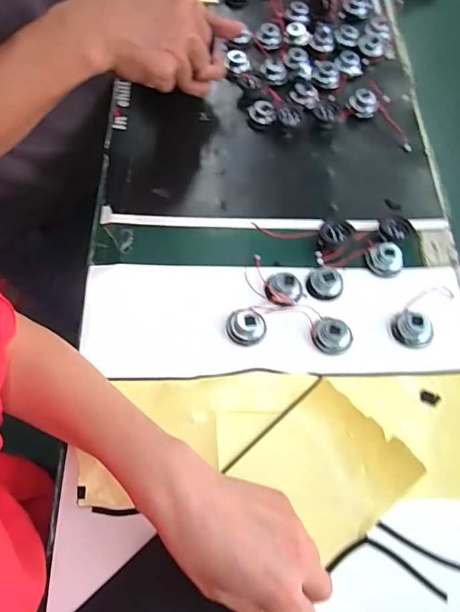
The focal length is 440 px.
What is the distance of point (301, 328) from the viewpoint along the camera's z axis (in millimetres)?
429

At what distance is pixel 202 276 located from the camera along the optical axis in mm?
448

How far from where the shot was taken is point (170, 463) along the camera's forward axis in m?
0.28

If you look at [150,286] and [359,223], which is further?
[359,223]

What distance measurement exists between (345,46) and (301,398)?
1.630ft

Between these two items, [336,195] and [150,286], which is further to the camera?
[336,195]

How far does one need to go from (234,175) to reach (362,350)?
24.3 centimetres

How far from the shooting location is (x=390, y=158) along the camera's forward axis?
0.55 metres

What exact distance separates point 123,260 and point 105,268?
2.1cm

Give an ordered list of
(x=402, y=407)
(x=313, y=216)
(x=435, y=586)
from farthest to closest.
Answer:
(x=313, y=216)
(x=402, y=407)
(x=435, y=586)

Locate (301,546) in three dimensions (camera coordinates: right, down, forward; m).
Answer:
(0.044, 0.151, 0.273)

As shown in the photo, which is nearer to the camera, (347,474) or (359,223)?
(347,474)

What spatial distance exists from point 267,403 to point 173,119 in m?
0.37

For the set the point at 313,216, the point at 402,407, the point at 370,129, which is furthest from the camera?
the point at 370,129

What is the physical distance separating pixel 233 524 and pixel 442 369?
264mm

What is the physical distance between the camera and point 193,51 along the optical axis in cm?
45.0

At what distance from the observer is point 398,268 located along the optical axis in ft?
1.53

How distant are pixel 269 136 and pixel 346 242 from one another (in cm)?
18.0

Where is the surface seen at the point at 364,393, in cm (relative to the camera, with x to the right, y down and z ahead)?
(12.1, 8.1, 41.2)

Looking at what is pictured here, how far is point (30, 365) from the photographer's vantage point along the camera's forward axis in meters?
0.32

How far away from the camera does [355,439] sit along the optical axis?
1.225 ft

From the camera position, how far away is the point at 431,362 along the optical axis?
429 mm

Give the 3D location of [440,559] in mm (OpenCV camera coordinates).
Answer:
(162, 198, 350)
